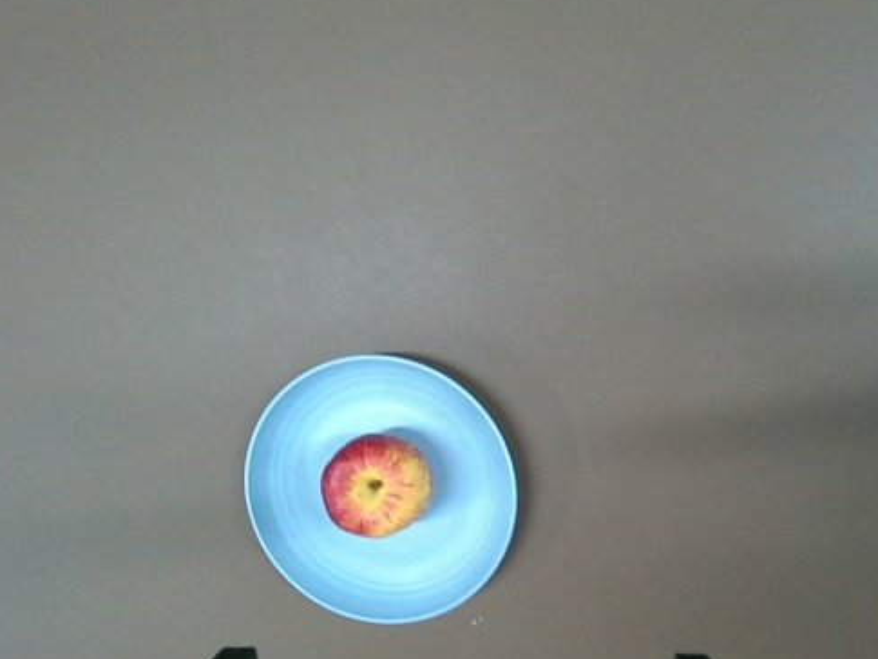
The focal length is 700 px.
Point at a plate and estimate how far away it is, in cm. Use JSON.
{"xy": [415, 574], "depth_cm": 52.5}
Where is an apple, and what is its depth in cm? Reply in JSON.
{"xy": [379, 480], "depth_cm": 46.8}
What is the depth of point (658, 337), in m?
0.481
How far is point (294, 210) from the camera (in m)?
0.490
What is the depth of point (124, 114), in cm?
49.0
